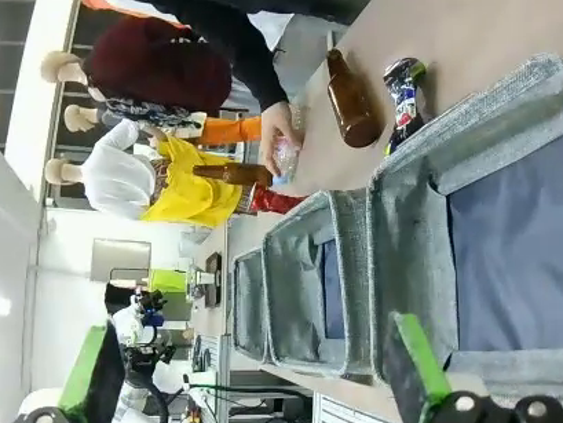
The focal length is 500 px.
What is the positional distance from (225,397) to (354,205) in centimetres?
204.1

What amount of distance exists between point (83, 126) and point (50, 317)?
11.673 ft

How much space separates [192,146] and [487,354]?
2456mm

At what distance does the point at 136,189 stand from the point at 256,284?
1.70 metres

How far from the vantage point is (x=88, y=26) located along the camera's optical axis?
6355 millimetres

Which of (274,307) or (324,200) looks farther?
(274,307)

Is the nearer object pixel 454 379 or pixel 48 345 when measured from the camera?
pixel 454 379

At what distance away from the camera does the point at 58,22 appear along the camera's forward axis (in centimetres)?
617.8

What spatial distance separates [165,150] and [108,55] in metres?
0.75

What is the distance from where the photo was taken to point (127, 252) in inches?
241.38

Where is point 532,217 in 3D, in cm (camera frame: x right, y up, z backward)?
(21.0, -0.5, -38.0)

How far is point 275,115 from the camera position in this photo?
3.170 feet

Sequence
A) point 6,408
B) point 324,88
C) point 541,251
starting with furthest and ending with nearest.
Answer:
point 6,408 → point 324,88 → point 541,251

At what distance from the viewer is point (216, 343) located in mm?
2436

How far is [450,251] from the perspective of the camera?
0.49m

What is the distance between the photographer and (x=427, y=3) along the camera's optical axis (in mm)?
556

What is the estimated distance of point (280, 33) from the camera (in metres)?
1.42

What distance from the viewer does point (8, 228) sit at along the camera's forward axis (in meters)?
4.61

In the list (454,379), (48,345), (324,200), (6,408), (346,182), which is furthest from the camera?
(48,345)

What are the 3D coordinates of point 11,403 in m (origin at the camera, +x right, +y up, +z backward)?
(-2.739, -2.004, -4.325)

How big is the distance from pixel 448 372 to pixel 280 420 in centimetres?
227.6

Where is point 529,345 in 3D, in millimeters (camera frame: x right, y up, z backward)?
(208, -111, -369)
